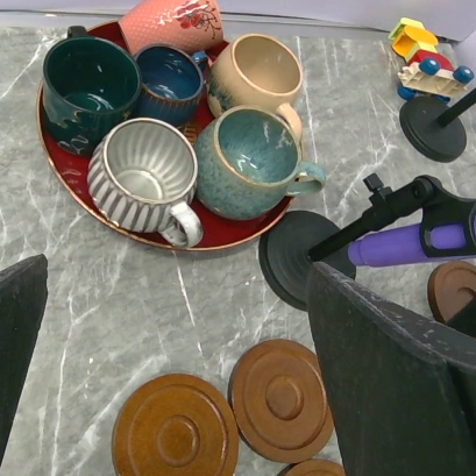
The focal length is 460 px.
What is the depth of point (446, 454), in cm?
6.7
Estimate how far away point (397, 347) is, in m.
0.082
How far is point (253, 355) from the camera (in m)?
0.433
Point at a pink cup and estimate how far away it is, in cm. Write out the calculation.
Pixel: (180, 15)
Opposite edges: (125, 39), (216, 5)
Size in pixels = √((216 - 125)² + (39 - 5)²) = 97 px
True size ≈ 10.5 cm
Distance from the camera = focal length × true size / size in pixels = 460 × 10.5 / 97 = 49.8 cm
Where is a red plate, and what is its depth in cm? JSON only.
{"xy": [222, 233], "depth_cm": 47.8}
